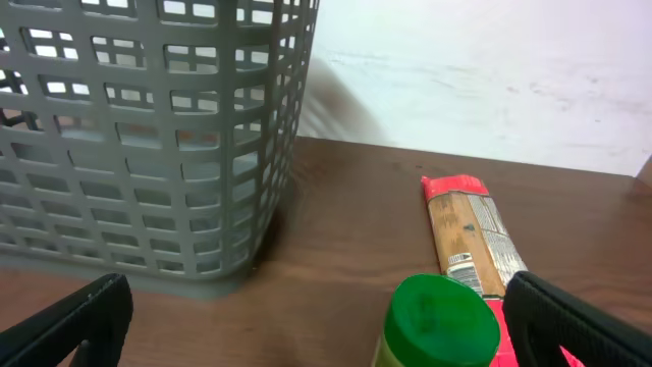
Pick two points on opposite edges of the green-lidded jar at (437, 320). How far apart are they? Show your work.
True size ≈ 5.0 cm
Endpoints: (384, 320), (496, 320)
Apparent size = 496 - 384 = 112 px
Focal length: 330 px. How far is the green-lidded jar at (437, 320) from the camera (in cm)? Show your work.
Distance from the camera = focal length * true size / apparent size = 330 * 5.0 / 112 = 14.7 cm
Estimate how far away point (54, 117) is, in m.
0.182
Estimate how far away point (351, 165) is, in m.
0.542
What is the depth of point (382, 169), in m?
0.541
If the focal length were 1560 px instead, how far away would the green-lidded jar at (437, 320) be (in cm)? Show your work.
Distance from the camera = focal length * true size / apparent size = 1560 * 5.0 / 112 = 69.6 cm
